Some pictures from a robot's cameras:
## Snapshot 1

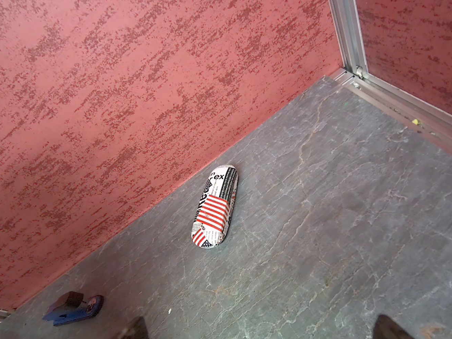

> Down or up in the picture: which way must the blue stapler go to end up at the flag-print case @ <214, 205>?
up
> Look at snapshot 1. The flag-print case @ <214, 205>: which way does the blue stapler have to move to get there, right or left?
right
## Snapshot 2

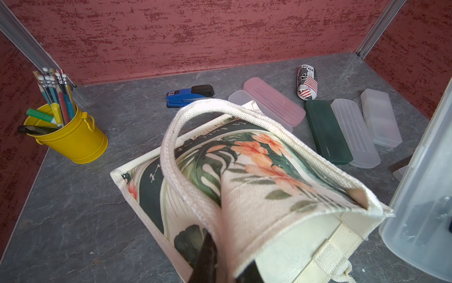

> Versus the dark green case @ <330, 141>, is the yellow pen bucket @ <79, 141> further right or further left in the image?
left
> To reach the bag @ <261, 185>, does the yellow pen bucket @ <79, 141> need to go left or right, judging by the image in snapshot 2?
right
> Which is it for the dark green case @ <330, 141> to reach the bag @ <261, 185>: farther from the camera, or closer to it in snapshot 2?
closer
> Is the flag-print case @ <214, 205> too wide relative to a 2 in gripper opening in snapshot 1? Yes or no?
yes
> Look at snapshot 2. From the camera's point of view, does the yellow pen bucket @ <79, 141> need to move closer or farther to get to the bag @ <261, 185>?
closer
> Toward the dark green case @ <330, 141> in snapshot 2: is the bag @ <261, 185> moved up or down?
up
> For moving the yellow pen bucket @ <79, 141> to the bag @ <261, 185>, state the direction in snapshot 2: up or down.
down
